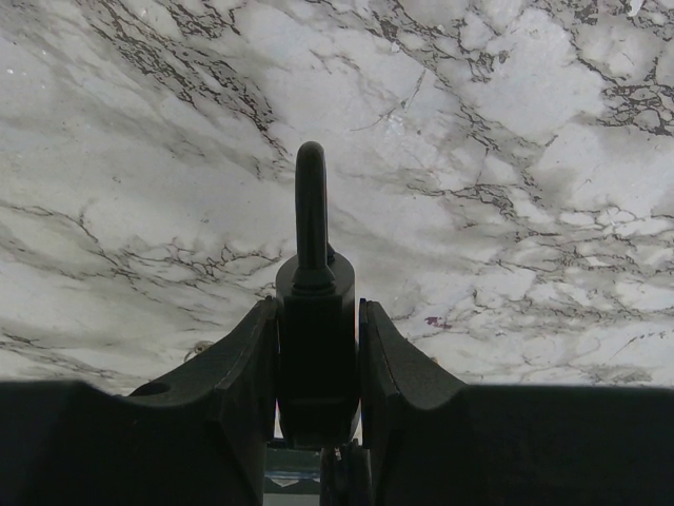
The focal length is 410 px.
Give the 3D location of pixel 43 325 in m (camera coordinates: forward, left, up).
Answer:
(0.239, 0.174, -0.039)

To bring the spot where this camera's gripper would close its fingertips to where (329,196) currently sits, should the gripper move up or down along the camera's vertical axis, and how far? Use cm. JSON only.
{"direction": "up", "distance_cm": 4.8}

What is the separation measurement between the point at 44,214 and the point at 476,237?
0.216m

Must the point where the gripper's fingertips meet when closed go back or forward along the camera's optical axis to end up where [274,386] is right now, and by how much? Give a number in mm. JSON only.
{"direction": "back", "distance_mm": 39}

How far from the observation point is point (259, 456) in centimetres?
9.1

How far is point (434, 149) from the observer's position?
187 millimetres

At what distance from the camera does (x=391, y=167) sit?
191 millimetres

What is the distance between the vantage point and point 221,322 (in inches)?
10.11

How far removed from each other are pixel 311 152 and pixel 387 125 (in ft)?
0.257

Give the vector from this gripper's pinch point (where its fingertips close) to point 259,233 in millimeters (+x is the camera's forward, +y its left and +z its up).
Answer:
(61, 34, 31)

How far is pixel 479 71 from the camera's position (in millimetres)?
164

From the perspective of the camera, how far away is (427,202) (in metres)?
0.209

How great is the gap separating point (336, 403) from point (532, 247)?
17.4 cm

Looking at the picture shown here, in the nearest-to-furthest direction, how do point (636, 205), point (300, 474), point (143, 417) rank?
1. point (143, 417)
2. point (636, 205)
3. point (300, 474)

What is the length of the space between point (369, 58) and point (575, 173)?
0.408 ft

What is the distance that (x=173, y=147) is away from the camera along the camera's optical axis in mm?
170

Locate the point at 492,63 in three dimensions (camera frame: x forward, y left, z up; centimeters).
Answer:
(16.2, -6.0, 7.7)

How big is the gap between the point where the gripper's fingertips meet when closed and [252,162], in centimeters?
7.5

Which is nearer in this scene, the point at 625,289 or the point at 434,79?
the point at 434,79

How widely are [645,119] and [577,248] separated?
8.3cm

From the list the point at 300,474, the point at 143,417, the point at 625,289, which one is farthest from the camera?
the point at 300,474

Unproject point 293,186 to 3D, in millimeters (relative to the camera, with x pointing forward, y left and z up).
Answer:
(192, 22, 33)

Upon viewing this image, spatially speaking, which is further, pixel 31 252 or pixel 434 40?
pixel 31 252

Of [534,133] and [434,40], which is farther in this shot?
[534,133]

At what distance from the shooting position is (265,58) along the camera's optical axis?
0.150 metres

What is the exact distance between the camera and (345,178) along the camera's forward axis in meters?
0.192

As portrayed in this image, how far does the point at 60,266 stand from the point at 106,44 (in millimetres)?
120
